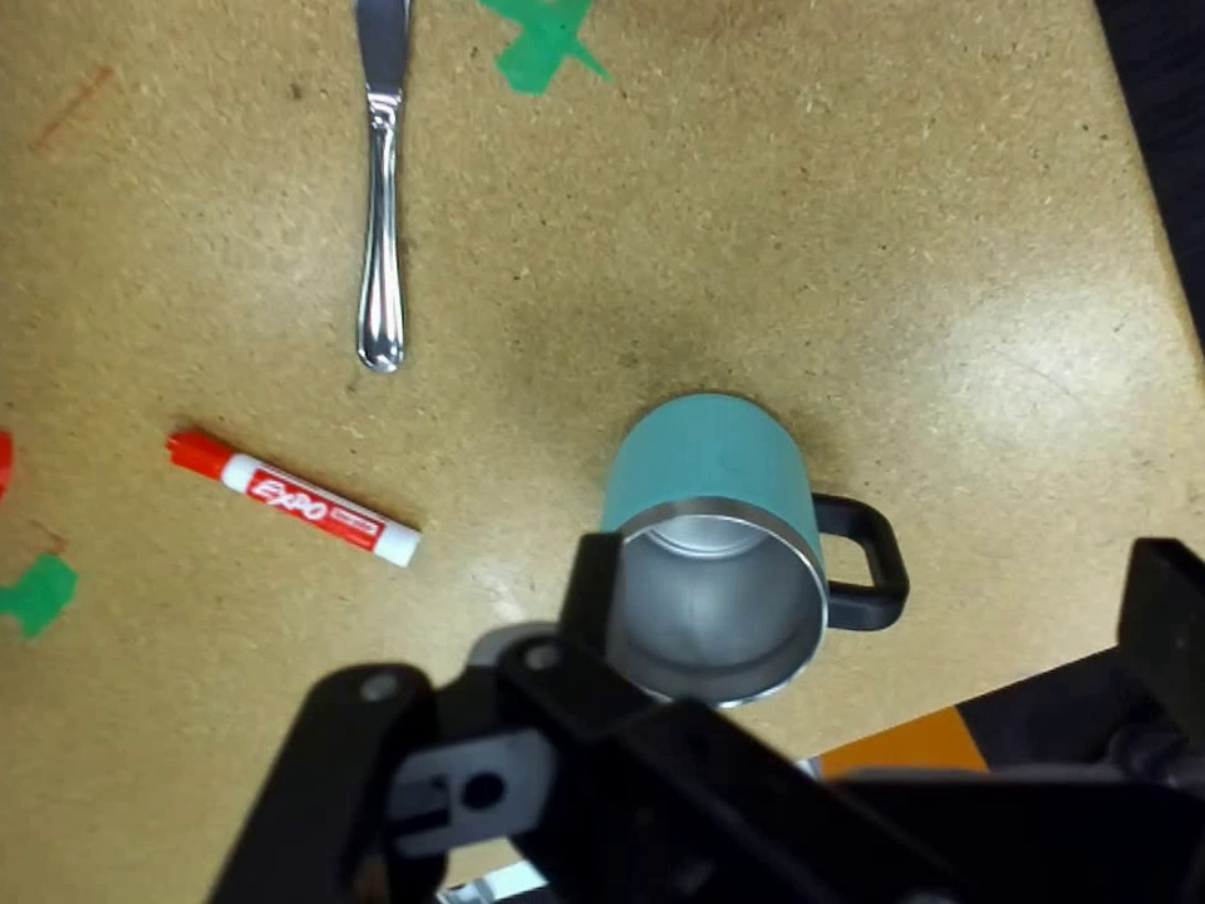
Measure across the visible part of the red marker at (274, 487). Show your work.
True size ≈ 12.4 cm
Edges: (169, 439), (413, 551)
Size in pixels = sqrt((413 - 169)^2 + (551 - 439)^2) = 268 px
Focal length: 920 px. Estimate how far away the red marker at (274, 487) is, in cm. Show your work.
Distance from the camera = focal length * true size / size in pixels = 920 * 12.4 / 268 = 42.6 cm
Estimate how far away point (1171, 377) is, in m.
0.423
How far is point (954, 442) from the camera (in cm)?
44.1
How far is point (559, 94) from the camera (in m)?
0.374
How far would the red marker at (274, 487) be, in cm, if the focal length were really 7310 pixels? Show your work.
Distance from the camera = focal length * true size / size in pixels = 7310 * 12.4 / 268 = 338.2 cm
